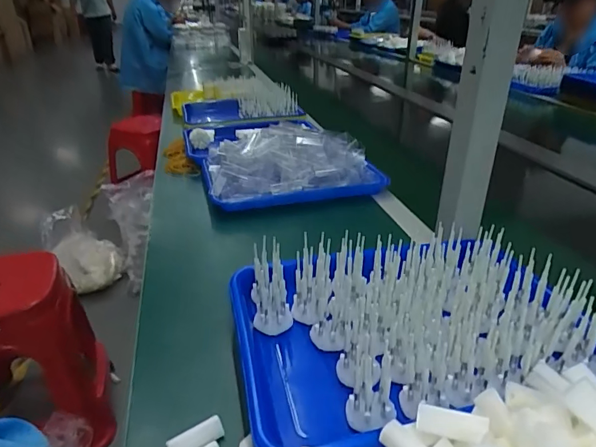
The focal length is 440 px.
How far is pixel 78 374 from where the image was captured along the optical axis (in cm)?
115.4

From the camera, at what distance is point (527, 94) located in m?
1.68

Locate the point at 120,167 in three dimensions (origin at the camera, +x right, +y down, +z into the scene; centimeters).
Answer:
(-96.8, -30.4, 241.0)

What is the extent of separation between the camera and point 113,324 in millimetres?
1680

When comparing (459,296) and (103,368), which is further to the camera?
(103,368)

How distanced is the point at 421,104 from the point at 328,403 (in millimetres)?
1712

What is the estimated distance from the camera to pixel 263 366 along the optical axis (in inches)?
16.32

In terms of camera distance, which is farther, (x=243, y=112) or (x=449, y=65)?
(x=449, y=65)

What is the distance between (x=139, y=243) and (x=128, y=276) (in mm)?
195

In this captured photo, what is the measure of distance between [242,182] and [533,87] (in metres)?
1.39

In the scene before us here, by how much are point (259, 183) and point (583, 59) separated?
199.3 cm

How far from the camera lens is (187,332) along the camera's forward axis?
733 mm

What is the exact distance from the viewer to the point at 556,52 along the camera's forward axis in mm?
2021

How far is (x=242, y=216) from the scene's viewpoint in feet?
2.58

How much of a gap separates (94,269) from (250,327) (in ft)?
5.19

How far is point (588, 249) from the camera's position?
2.481ft

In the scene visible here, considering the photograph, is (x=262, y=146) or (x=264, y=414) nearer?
(x=264, y=414)

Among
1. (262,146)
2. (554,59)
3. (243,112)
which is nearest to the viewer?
(262,146)

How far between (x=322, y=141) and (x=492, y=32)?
18.28 inches

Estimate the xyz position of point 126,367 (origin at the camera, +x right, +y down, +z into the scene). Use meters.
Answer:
(-0.614, 0.516, 1.578)

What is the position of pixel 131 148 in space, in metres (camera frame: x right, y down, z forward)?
(-0.919, -0.413, 2.444)

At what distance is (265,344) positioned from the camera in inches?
17.20

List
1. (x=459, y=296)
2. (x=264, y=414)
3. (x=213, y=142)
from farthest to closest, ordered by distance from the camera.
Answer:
(x=213, y=142) → (x=459, y=296) → (x=264, y=414)
